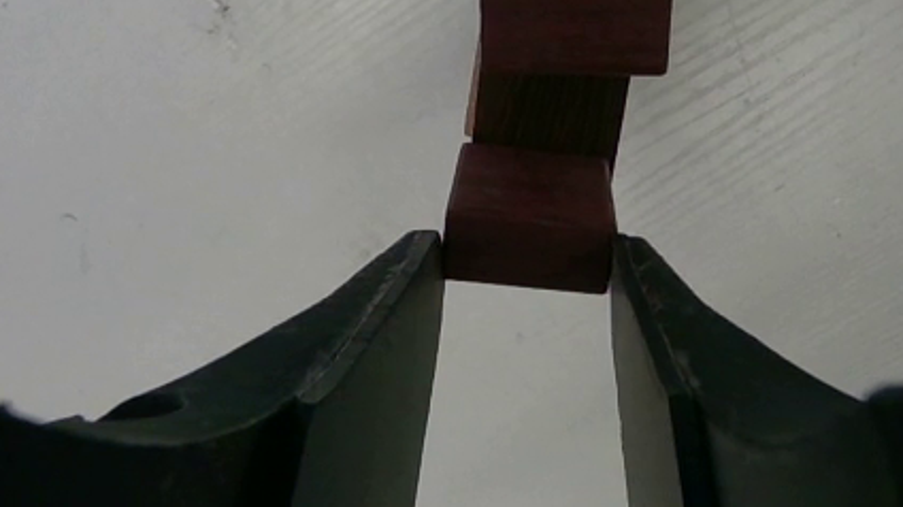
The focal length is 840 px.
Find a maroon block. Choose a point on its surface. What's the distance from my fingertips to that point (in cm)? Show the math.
Where the fingertips would meet: at (527, 253), depth ≈ 14.9 cm
Maroon block: at (531, 214), depth ≈ 14.5 cm
Ahead = object depth - fingertip depth = 14.5 - 14.9 = -0.4 cm
Right of the fingertips ≈ 0.1 cm
Down from the fingertips ≈ -0.7 cm
Total distance = √(ahead² + right² + down²) = √((-0.4)² + 0.1² + (-0.7)²) = 0.8 cm
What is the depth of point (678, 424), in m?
0.071
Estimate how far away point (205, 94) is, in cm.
26.2
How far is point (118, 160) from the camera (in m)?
0.272
